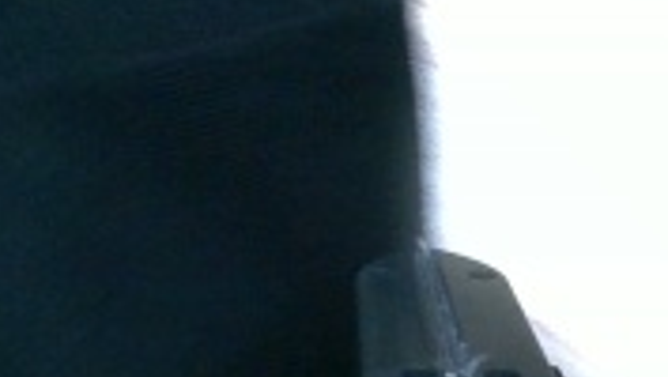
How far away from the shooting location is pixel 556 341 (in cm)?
11.6

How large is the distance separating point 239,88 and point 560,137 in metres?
0.052

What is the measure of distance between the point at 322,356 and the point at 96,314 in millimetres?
27

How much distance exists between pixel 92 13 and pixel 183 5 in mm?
12

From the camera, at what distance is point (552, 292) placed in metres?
0.119

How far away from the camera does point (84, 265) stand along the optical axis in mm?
100

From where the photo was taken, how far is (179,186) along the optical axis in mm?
105

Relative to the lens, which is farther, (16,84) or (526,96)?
(526,96)

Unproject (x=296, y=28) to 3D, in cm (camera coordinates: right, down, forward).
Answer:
(-0.5, -2.2, 11.7)

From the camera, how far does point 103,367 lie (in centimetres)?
9.5

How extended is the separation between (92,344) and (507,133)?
71 mm

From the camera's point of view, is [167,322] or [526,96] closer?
[167,322]

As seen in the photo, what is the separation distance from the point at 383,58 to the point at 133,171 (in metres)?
0.039

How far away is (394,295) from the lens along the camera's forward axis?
90 mm

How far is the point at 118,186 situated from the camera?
105 millimetres

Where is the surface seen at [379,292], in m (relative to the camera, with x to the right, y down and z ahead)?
(0.005, 0.012, 0.090)

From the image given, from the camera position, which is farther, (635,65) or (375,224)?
(635,65)

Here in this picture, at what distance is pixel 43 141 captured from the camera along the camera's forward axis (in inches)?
4.18

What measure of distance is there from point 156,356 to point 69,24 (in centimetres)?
4.8

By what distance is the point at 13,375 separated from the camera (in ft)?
0.307

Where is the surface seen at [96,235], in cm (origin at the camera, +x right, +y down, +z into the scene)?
(-2.9, 0.6, 10.1)
